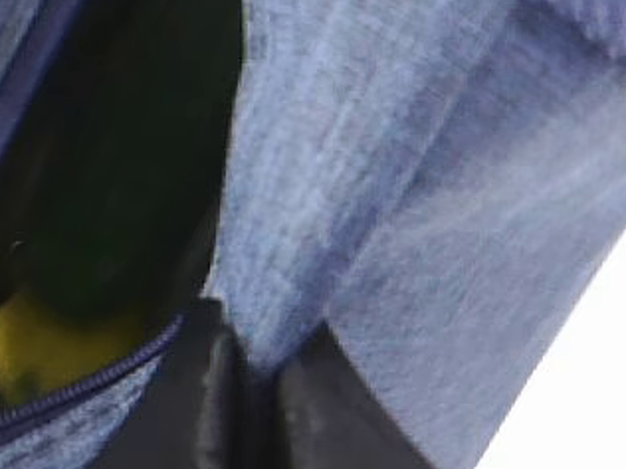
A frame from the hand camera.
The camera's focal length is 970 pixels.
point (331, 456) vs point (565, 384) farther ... Point (565, 384).
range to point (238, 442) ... 100 mm.
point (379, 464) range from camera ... 83 mm.
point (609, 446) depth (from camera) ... 281 mm.
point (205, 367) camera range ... 97 mm.
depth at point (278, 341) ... 103 mm.
